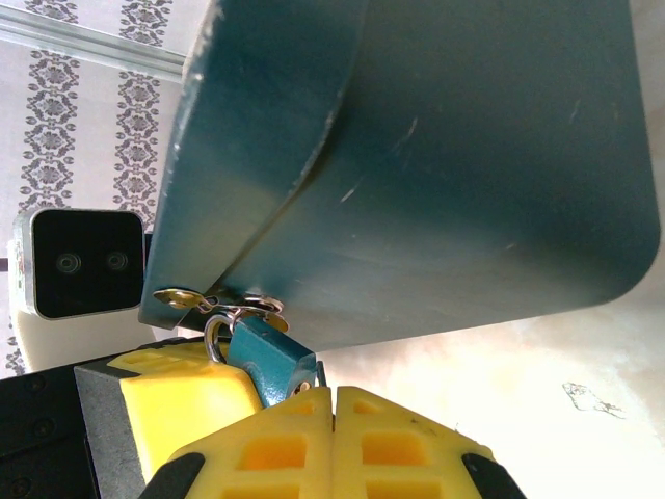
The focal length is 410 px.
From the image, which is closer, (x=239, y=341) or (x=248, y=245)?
(x=248, y=245)

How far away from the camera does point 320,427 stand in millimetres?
71

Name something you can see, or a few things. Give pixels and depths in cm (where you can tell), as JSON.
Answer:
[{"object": "padlock", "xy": [272, 359], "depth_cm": 10.5}, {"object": "patterned wall", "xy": [62, 125], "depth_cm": 69.1}, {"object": "dark blue box", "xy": [468, 166]}]

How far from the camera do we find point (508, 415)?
0.139m

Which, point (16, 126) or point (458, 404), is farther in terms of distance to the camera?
point (16, 126)

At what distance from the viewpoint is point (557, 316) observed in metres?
0.126

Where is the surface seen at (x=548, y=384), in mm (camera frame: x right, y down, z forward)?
(68, 41, 128)

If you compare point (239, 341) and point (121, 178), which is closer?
point (239, 341)

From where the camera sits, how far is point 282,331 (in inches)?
4.84

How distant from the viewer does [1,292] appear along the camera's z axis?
61.8cm

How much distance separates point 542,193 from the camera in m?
0.063

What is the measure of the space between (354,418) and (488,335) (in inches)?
3.56

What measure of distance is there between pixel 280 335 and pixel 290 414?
0.034 meters

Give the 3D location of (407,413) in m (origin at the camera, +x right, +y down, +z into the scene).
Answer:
(0.014, 0.030, 0.077)

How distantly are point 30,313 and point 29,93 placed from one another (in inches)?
28.04

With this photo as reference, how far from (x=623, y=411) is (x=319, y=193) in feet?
0.351

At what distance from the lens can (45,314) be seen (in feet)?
0.486

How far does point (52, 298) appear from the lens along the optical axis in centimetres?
15.0
